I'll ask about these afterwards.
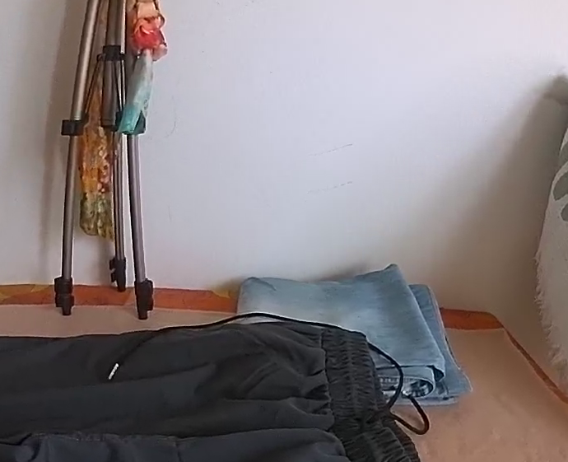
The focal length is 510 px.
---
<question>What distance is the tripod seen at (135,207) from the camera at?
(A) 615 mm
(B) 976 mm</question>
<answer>A</answer>
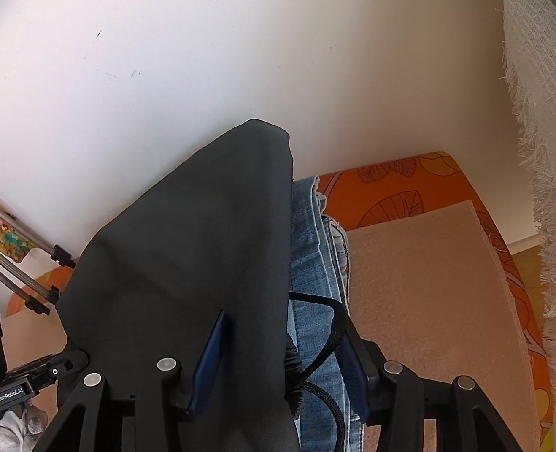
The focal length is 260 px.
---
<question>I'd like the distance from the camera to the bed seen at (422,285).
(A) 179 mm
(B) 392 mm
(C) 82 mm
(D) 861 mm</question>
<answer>A</answer>
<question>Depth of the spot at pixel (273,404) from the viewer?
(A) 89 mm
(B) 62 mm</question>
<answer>A</answer>
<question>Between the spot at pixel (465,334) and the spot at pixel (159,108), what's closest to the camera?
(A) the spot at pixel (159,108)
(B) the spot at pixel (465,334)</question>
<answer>B</answer>
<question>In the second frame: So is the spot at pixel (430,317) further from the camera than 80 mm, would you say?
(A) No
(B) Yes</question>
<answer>B</answer>
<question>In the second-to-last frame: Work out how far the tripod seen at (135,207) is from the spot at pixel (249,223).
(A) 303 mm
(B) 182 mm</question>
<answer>B</answer>
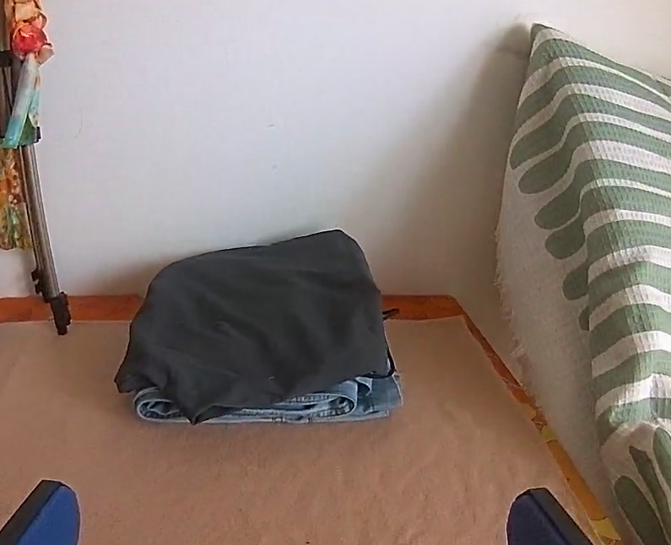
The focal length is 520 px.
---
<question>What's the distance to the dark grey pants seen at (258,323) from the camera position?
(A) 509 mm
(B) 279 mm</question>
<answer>A</answer>
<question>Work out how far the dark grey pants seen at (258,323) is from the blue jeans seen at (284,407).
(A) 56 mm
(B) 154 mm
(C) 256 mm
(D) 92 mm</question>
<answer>D</answer>
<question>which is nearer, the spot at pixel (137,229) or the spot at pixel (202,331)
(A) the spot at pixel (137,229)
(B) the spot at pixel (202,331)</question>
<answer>B</answer>
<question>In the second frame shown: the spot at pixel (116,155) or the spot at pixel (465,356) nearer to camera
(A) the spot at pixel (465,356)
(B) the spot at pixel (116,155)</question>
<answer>A</answer>
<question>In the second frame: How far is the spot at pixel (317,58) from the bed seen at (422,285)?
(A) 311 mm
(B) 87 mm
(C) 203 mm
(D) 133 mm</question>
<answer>C</answer>
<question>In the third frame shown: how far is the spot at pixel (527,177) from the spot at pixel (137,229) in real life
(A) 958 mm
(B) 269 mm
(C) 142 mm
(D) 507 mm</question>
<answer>D</answer>
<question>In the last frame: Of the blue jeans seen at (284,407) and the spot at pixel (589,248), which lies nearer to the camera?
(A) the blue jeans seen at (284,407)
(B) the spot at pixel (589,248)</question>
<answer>A</answer>
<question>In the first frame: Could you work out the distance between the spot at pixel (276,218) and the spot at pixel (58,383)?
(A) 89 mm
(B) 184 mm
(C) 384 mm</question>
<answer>C</answer>
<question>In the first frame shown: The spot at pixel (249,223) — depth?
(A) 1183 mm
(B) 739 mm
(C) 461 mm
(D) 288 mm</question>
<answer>B</answer>
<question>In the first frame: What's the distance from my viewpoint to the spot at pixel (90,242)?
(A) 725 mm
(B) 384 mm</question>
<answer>A</answer>
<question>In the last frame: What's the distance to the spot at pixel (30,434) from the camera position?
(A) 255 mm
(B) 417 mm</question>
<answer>B</answer>
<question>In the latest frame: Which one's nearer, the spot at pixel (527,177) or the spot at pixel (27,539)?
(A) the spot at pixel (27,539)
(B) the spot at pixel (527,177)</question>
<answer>A</answer>
